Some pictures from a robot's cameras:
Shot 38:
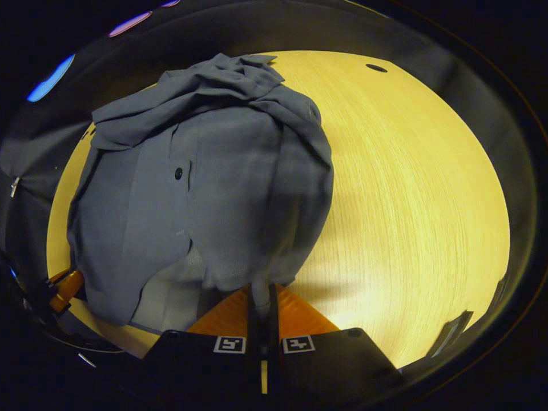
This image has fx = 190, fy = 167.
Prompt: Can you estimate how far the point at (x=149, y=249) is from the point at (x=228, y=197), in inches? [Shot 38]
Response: 4.1 inches.

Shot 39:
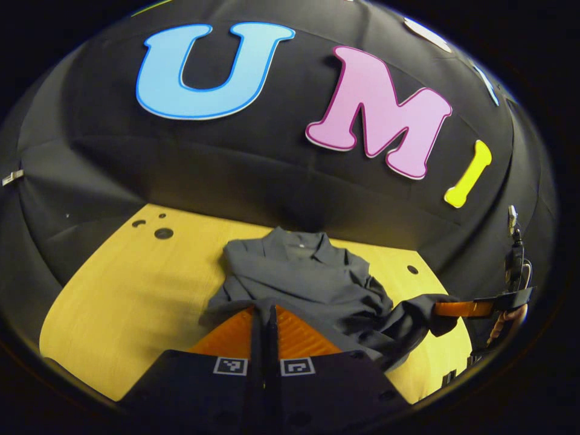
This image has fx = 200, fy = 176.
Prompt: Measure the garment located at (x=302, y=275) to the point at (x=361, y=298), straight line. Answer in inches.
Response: 5.5 inches.

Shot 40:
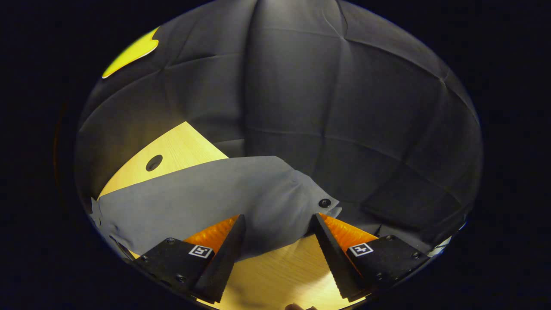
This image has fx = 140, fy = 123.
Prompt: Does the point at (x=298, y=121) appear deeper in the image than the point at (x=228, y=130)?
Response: No.

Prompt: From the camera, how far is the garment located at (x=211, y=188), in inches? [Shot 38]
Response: 6.4 inches.

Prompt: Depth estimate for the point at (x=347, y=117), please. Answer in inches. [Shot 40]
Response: 16.3 inches.

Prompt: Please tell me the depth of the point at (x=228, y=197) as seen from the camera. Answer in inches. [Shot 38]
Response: 6.1 inches.

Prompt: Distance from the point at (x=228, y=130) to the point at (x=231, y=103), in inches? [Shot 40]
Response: 6.1 inches.

